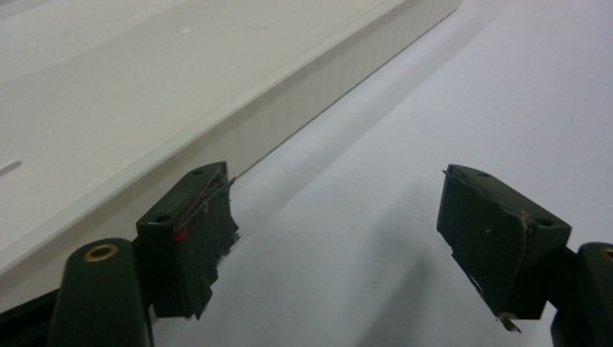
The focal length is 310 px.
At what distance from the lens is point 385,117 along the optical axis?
0.146 metres

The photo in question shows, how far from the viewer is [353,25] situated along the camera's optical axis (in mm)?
123

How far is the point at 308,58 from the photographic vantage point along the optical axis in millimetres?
111

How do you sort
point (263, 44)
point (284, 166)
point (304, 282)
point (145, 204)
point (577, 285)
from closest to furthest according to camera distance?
1. point (577, 285)
2. point (145, 204)
3. point (304, 282)
4. point (284, 166)
5. point (263, 44)

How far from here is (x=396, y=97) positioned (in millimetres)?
153

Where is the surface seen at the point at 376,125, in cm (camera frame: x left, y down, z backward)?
(-3.2, -2.2, -14.4)

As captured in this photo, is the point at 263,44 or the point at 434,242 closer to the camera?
the point at 434,242

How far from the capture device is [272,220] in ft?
0.387

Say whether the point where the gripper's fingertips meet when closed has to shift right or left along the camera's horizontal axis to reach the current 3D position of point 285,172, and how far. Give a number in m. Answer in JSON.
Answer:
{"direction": "left", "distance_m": 0.018}

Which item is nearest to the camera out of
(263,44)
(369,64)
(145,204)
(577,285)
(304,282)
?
(577,285)

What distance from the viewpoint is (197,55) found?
0.166 meters

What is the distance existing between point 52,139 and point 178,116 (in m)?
0.054

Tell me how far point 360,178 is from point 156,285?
8.6cm

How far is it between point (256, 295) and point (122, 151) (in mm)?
85

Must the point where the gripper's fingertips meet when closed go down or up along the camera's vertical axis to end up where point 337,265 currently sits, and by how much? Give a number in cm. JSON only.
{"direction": "down", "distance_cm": 2.4}

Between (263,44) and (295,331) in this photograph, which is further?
(263,44)

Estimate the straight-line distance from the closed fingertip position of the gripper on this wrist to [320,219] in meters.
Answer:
0.012

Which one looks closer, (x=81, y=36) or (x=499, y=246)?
(x=499, y=246)

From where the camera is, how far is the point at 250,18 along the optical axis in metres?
0.185

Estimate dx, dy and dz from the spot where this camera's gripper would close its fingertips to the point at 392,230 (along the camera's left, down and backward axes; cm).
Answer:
(-2.2, 1.4, -0.3)

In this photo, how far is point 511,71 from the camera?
0.164 metres

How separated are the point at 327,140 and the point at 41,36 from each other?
174 mm

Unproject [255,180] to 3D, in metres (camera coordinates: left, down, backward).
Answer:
(0.021, 0.002, -0.127)

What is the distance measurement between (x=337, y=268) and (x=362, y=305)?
0.014 meters

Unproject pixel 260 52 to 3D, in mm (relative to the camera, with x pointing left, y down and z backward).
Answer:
(25, -65, -168)

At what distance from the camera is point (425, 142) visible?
138 millimetres

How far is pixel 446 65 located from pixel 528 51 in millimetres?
52
